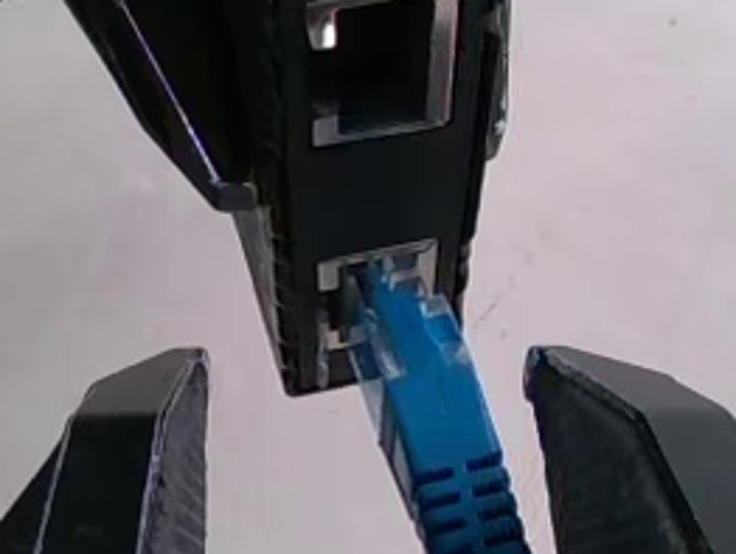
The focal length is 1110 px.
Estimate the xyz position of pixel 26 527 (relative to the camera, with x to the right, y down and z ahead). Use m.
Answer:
(-0.022, 0.016, 0.069)

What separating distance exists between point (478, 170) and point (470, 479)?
2.7cm

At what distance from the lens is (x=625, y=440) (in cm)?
8.0

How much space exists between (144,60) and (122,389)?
1.16 inches

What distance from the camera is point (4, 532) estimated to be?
69mm

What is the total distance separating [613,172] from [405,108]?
0.601ft

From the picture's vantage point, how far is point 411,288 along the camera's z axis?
0.11 meters

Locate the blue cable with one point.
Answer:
(459,493)

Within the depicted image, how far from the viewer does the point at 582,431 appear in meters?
0.09

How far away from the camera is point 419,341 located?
104 millimetres

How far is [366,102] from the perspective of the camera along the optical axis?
0.09m

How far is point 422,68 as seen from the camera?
3.57 inches

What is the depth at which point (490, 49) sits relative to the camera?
91mm

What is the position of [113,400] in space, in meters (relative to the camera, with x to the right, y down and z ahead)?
(-0.019, 0.009, 0.082)
